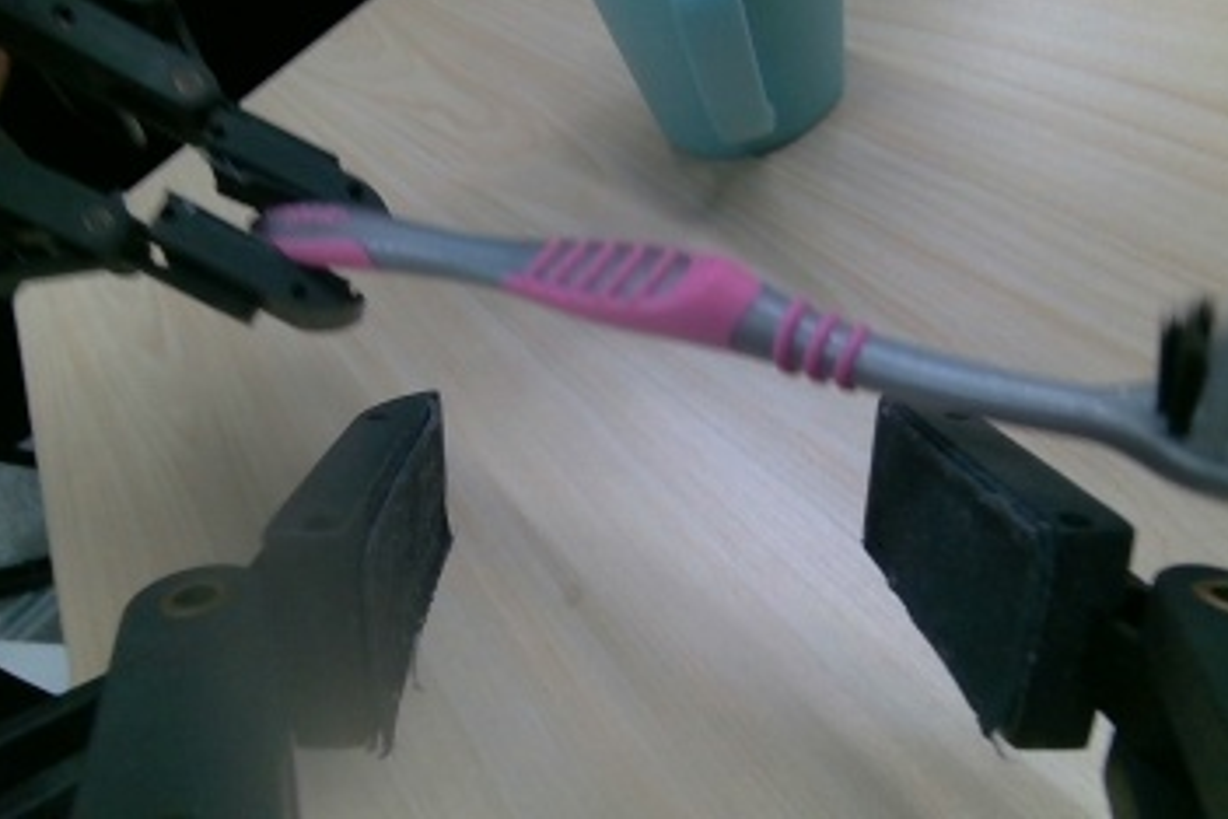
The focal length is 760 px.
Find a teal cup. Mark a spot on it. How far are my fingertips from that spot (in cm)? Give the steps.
Where the fingertips would meet: at (650, 442), depth ≈ 11.2 cm
Teal cup: at (729, 40), depth ≈ 19.3 cm
Forward = object depth − fingertip depth = 19.3 − 11.2 = 8.1 cm
Right of the fingertips ≈ 2.7 cm
Down from the fingertips ≈ -9.8 cm
Total distance = √(forward² + right² + down²) = √(8.1² + 2.7² + (-9.8)²) = 13.0 cm
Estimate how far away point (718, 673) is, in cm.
18.0
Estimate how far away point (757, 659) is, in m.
0.178
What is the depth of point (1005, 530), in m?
0.072
